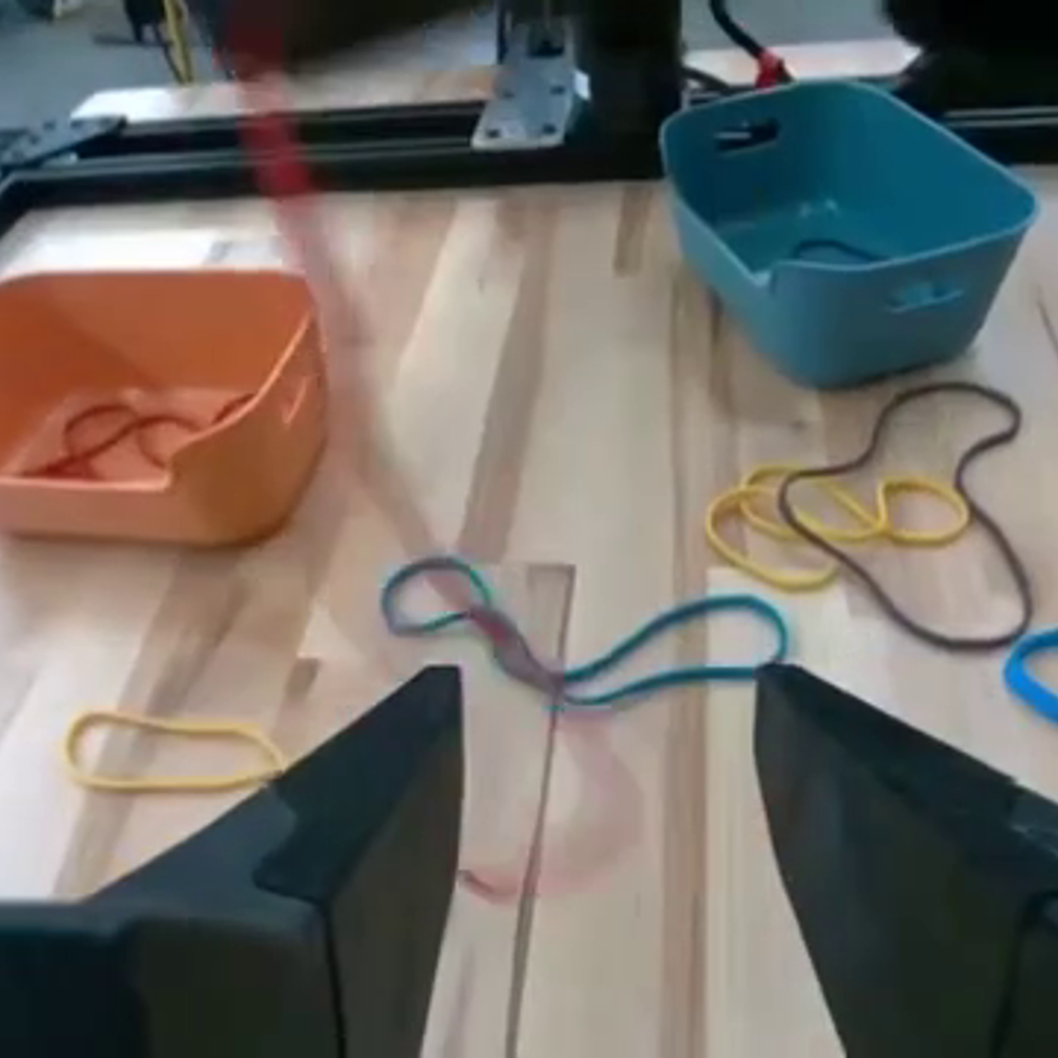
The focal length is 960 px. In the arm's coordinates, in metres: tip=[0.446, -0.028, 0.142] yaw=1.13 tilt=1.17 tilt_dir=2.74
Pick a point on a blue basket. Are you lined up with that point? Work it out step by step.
Blue basket: at (853, 221)
Where the gripper would land, going straight down: below the picture
Gap right in the picture ≈ 0.132 m
Gap up in the picture ≈ 0.361 m
Picture right, in the arm's axes = (cos(yaw), sin(yaw)) = (cos(1.13), sin(1.13)) = (0.427, 0.904)
Picture up, in the arm's axes = (-sin(yaw), cos(yaw)) = (-0.904, 0.427)
Move = gap right × picture right + gap up × picture up = 0.132 × (0.427, 0.904) + 0.361 × (-0.904, 0.427) = (-0.270, 0.273) m
Target = tip + move = (0.446, -0.028) + (-0.270, 0.273) = (0.176, 0.245) m
Length of the move = √((-0.270)² + 0.273²) = 0.384 m
Lined up (within 0.02 m)? 0.384 ≥ 0.02, so no
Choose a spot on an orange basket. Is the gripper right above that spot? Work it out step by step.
Orange basket: at (101, 409)
Where the gripper would land, going straight down: below the picture
Gap right in the picture ≈ -0.205 m
Gap up in the picture ≈ 0.266 m
Picture right, in the arm's axes = (cos(yaw), sin(yaw)) = (cos(1.13), sin(1.13)) = (0.427, 0.904)
Picture up, in the arm's axes = (-sin(yaw), cos(yaw)) = (-0.904, 0.427)
Move = gap right × picture right + gap up × picture up = -0.205 × (0.427, 0.904) + 0.266 × (-0.904, 0.427) = (-0.328, -0.072) m
Target = tip + move = (0.446, -0.028) + (-0.328, -0.072) = (0.118, -0.100) m
Length of the move = √((-0.328)² + (-0.072)²) = 0.336 m
Lined up (within 0.02 m)? 0.336 ≥ 0.02, so no
